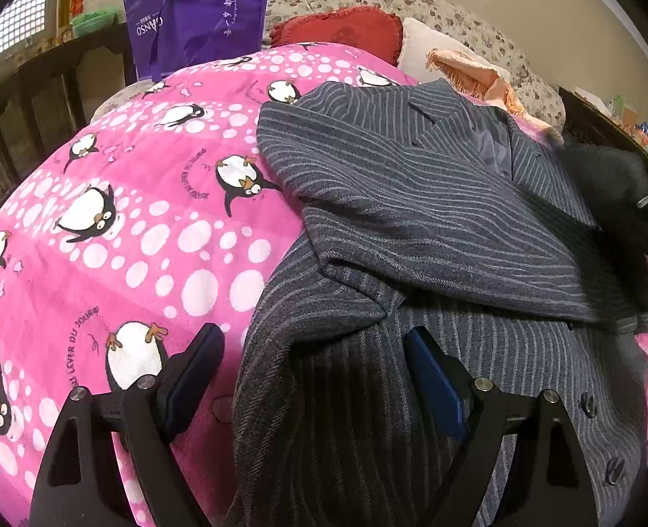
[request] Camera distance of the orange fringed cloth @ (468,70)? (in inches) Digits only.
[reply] 19.6
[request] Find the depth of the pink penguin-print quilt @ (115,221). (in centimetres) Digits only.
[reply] 12.7
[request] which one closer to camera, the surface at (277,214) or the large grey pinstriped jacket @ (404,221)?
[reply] large grey pinstriped jacket @ (404,221)
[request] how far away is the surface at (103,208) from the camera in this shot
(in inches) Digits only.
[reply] 5.0
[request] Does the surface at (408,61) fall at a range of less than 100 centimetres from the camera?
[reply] Yes
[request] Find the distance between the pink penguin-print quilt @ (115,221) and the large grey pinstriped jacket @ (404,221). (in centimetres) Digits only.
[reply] 16.8
